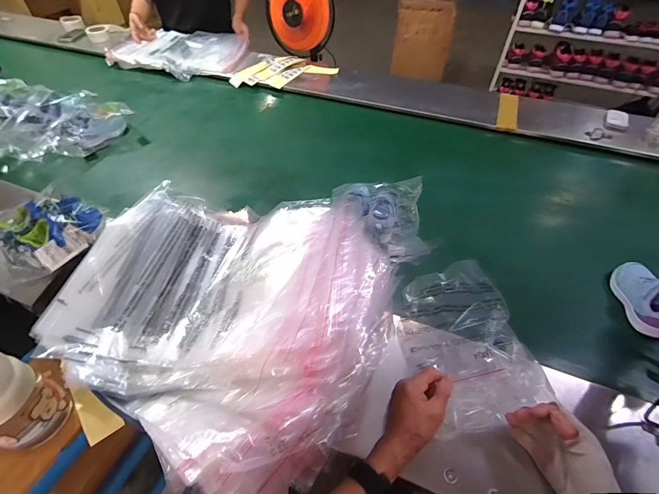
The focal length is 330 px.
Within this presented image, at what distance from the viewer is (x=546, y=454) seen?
0.442 metres

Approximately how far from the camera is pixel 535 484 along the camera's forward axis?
44.3 centimetres

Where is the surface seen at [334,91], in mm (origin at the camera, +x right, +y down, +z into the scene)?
(19, -561, 1194)

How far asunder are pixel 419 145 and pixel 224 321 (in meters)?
0.856

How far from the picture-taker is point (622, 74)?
70.04 inches

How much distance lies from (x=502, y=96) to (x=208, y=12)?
1321mm

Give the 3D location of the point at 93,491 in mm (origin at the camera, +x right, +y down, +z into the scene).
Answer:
(-446, 462, 626)

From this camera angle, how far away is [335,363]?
0.345 meters

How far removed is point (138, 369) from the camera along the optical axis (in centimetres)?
43.9

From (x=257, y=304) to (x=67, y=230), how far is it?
0.484 meters

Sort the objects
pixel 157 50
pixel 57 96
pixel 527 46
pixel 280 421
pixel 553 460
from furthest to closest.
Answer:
1. pixel 527 46
2. pixel 157 50
3. pixel 57 96
4. pixel 553 460
5. pixel 280 421

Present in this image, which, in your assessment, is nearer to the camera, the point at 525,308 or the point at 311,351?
the point at 311,351

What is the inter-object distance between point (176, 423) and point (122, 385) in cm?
12.3

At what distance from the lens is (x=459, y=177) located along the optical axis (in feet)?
3.395

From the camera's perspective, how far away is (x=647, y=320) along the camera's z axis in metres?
0.588

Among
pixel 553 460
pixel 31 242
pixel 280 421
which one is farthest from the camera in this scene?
pixel 31 242

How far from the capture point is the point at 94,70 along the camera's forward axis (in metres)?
1.295

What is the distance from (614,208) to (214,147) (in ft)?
3.808

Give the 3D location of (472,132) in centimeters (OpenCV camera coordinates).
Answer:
(44.5, -35.8, 103.0)

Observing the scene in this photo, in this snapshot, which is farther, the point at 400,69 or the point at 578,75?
the point at 400,69

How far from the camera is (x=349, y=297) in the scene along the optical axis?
379 mm

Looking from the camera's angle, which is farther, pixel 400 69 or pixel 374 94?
pixel 400 69

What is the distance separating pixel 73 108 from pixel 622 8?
2.456 meters
